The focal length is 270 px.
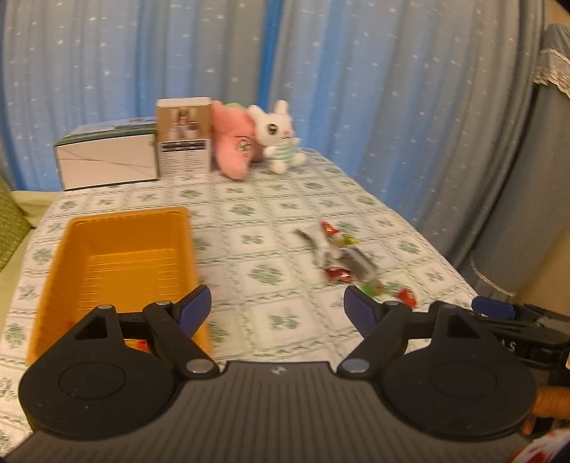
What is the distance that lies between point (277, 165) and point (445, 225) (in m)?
0.980

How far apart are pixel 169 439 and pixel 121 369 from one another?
26 millimetres

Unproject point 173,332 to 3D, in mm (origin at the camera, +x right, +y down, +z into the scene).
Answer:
(-33, 34, 75)

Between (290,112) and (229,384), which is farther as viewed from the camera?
(290,112)

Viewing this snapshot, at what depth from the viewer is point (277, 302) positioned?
365mm

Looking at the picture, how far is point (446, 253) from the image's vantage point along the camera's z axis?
4.080 ft

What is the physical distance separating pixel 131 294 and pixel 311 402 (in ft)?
1.201

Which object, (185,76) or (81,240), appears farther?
(185,76)

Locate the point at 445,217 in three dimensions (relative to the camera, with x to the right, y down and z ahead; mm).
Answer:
(830, -40, 1138)

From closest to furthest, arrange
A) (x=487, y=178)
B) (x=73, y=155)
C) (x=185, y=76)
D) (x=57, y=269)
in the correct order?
(x=57, y=269)
(x=73, y=155)
(x=185, y=76)
(x=487, y=178)

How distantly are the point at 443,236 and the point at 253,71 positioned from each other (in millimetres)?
1158

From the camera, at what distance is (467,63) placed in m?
0.750

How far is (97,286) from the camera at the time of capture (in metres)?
0.333

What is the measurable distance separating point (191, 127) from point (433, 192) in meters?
1.114

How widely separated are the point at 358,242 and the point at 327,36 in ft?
2.238

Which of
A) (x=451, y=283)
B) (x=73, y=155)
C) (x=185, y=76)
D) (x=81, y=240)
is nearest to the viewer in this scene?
(x=81, y=240)

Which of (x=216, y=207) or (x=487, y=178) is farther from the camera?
(x=487, y=178)

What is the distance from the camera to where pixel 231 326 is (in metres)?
0.323

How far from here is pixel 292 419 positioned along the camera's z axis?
0.043 meters

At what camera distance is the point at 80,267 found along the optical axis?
0.333m

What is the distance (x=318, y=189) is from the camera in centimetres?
65.4

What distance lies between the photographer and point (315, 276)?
1.359 feet

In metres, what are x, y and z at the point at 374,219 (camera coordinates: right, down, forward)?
(0.219, -0.013, 0.575)
